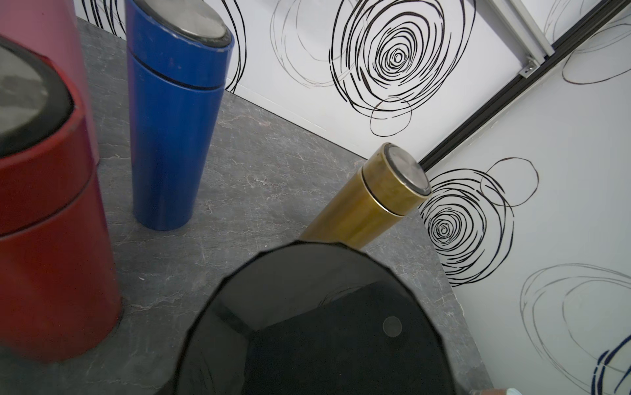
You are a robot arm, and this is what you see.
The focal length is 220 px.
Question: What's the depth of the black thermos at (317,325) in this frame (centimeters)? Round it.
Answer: 6 centimetres

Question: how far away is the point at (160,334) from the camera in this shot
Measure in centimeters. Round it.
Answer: 22 centimetres

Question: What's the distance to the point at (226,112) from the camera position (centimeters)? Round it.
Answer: 46 centimetres

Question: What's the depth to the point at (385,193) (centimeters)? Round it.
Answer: 20 centimetres

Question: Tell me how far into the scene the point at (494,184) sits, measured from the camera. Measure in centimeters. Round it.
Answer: 57 centimetres

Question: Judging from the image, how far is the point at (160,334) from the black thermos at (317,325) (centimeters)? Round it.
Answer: 24 centimetres

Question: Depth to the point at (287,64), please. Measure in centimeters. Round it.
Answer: 52 centimetres

